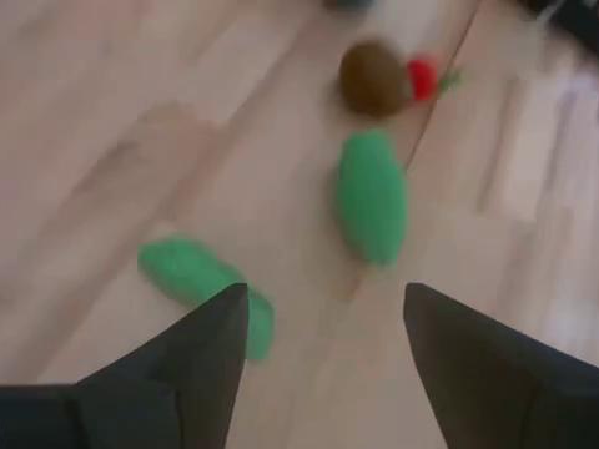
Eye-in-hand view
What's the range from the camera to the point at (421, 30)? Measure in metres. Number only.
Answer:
0.413
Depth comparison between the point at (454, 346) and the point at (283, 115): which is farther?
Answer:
point at (283, 115)
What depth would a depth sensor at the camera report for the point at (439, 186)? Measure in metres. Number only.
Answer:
0.348
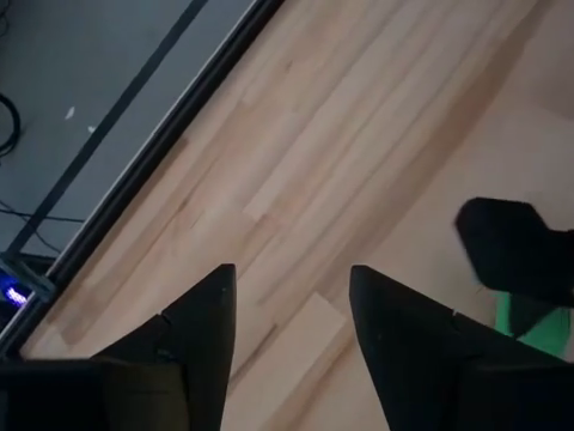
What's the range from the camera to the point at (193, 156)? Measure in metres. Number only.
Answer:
0.467
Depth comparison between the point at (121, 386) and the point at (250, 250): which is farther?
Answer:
point at (250, 250)
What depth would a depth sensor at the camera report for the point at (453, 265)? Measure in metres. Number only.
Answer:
0.364
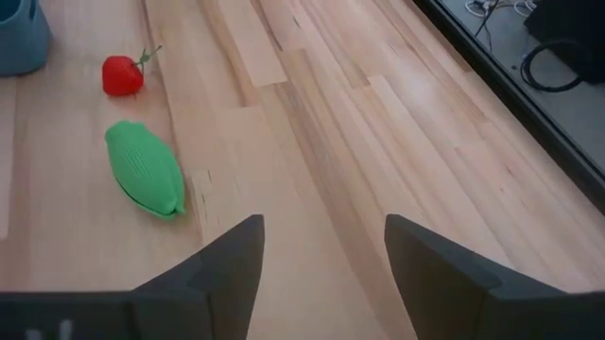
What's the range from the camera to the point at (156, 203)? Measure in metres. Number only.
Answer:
0.239
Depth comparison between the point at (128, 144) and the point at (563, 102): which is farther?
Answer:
point at (563, 102)
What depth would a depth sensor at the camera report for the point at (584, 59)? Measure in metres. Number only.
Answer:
1.675
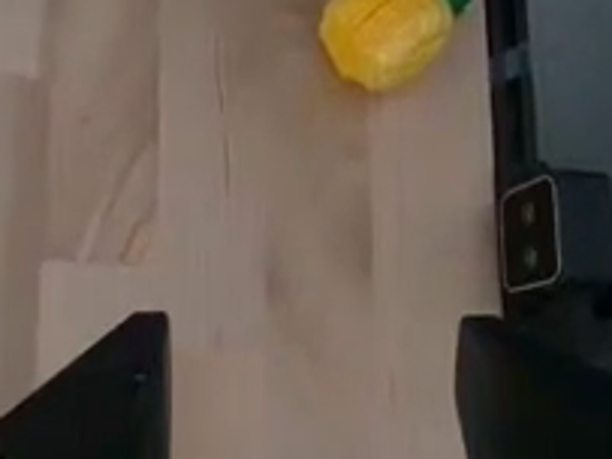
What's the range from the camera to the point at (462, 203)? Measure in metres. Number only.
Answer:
0.435
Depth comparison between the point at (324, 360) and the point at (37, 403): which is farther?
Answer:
point at (324, 360)
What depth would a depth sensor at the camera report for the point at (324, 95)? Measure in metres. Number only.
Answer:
0.432
